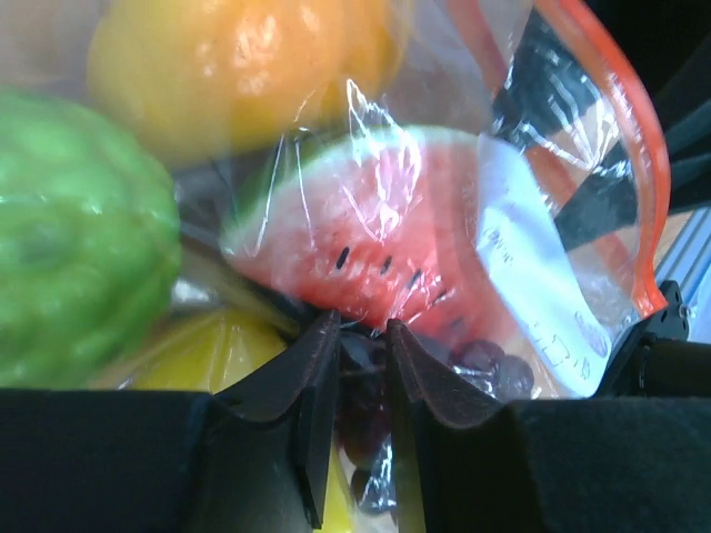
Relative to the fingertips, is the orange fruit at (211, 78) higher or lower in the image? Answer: Higher.
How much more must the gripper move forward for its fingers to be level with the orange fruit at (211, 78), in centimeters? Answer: ~4.2 centimeters.
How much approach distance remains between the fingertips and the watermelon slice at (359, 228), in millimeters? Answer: ~13 millimeters.
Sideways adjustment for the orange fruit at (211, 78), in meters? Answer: 0.044 meters to the left.
